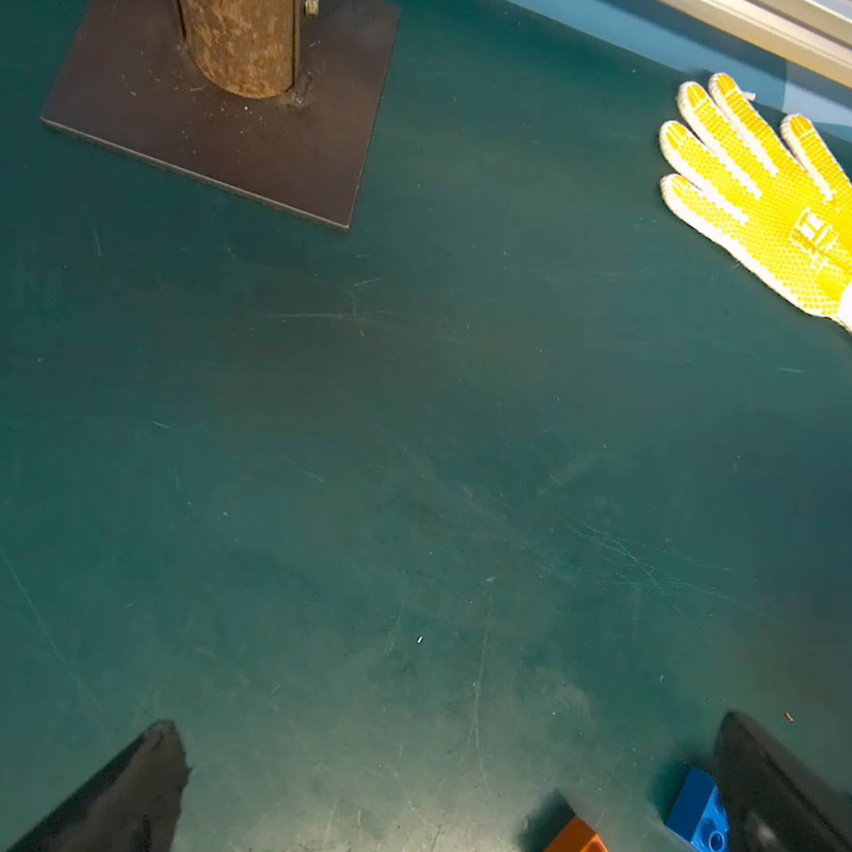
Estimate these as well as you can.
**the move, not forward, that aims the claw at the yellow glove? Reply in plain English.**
Centering the claw on the yellow glove means moving it 22.0 cm right and 4.5 cm up.

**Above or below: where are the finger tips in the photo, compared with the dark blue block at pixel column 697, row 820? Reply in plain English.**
In the photo, the finger tips are above the dark blue block at pixel column 697, row 820.

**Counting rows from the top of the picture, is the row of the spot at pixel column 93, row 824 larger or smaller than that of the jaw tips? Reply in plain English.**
The row number is larger for the spot at pixel column 93, row 824.

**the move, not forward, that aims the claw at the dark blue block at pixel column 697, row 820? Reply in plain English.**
Centering the claw on the dark blue block at pixel column 697, row 820 means moving it 11.9 cm right and 19.2 cm down.

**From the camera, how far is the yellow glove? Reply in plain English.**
From the lens, the yellow glove is about 36.4 cm away.

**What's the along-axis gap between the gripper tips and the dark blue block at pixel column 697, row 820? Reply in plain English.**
The approach depth from the fingertips to the dark blue block at pixel column 697, row 820 is about 8.1 cm.

